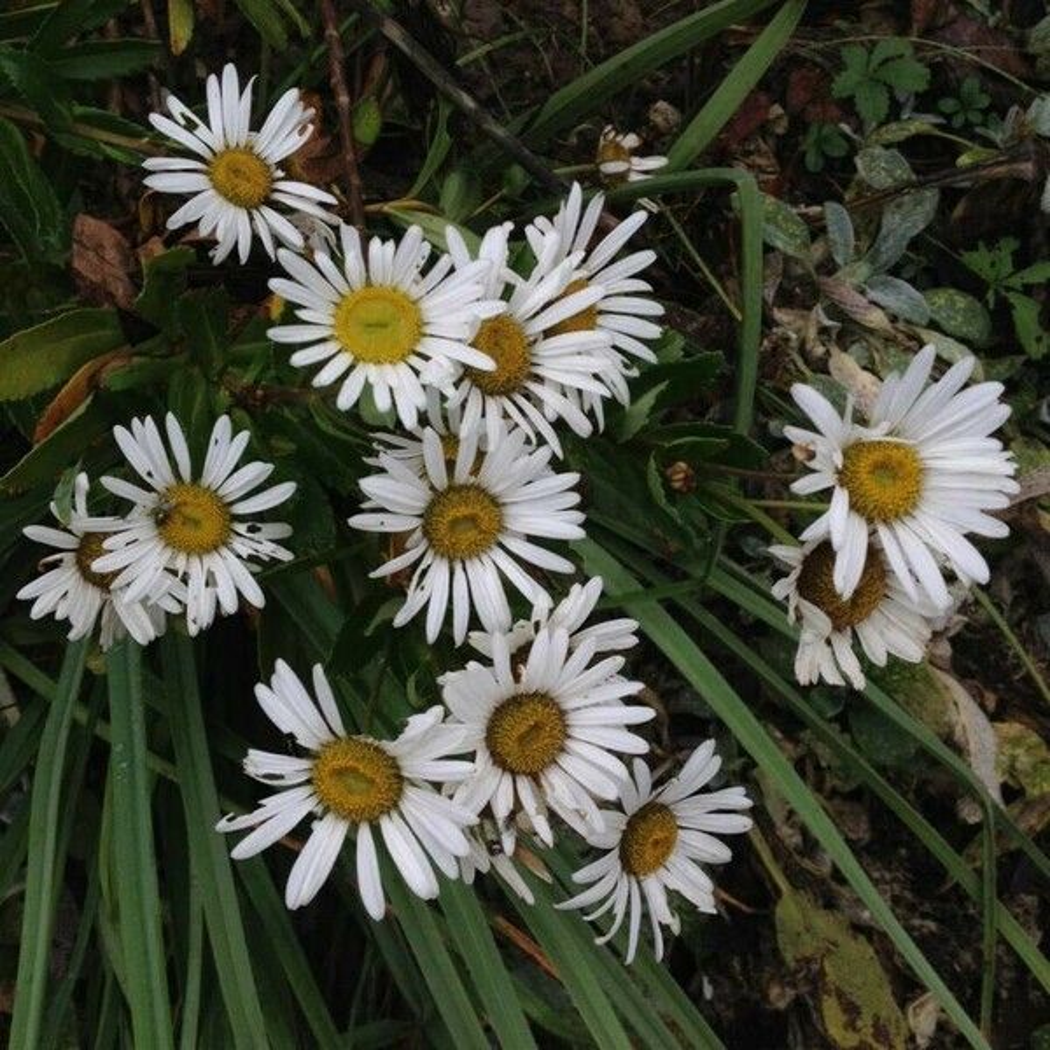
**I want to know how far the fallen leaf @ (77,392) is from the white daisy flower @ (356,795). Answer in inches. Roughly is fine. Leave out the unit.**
5

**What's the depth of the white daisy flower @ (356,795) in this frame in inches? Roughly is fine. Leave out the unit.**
17

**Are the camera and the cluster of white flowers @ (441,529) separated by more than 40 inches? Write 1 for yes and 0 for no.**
0

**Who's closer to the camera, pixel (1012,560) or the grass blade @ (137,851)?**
grass blade @ (137,851)

